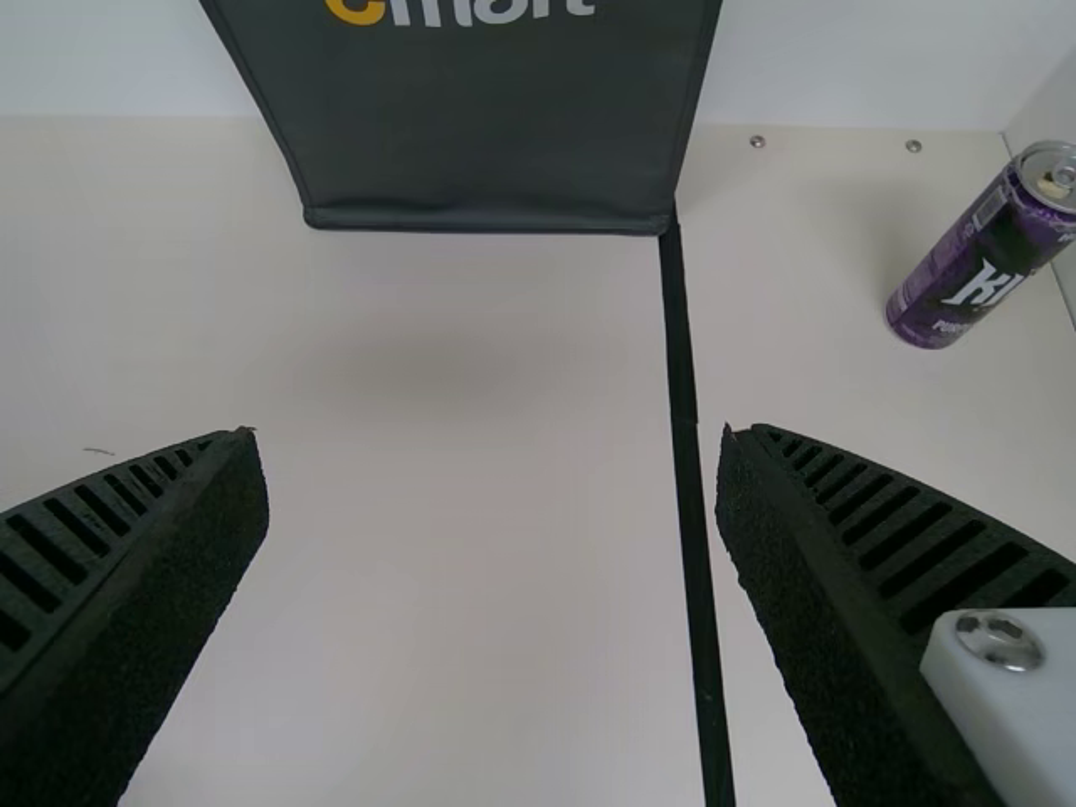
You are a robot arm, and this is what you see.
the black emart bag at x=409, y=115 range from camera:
444 mm
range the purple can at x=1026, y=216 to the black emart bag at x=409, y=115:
382 mm
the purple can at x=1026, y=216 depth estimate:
371 mm
